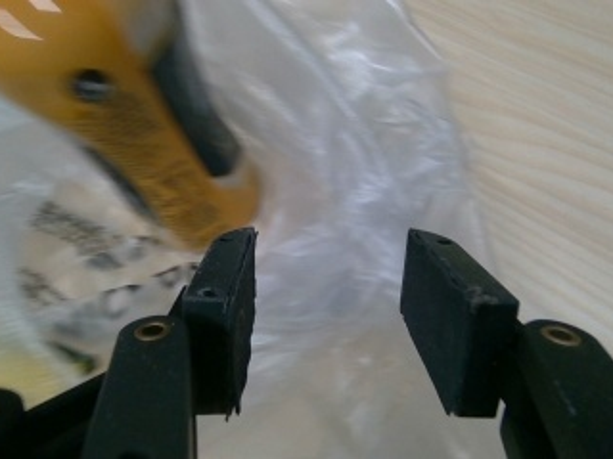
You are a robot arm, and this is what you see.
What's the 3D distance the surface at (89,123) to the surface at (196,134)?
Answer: 1.5 inches
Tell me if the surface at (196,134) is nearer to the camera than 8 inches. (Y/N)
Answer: Y
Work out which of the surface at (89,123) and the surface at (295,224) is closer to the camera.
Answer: The surface at (89,123)
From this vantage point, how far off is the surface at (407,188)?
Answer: 8.1 inches
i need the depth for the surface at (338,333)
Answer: 7.0 inches
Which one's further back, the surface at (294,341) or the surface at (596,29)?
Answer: The surface at (596,29)
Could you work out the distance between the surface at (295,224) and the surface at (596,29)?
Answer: 7.8 inches
